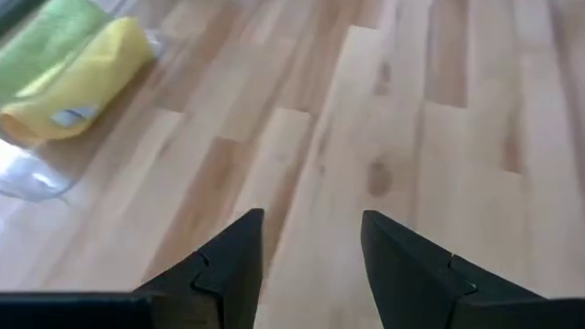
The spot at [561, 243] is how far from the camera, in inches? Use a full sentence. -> In camera coordinates, the spot at [561, 243] has a depth of 9.9 inches.
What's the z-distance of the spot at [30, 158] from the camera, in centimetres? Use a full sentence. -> The spot at [30, 158] appears at a camera distance of 31.1 centimetres.
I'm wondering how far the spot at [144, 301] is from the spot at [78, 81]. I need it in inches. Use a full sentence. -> The segment joining the spot at [78, 81] and the spot at [144, 301] has a length of 13.1 inches.
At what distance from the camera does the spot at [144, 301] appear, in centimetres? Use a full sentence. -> Along the camera's viewing axis, the spot at [144, 301] is 3.4 centimetres out.
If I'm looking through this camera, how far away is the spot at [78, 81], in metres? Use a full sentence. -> Relative to the camera, the spot at [78, 81] sits at a depth of 0.303 metres.
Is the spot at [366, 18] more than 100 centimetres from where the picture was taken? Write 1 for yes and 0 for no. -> 0
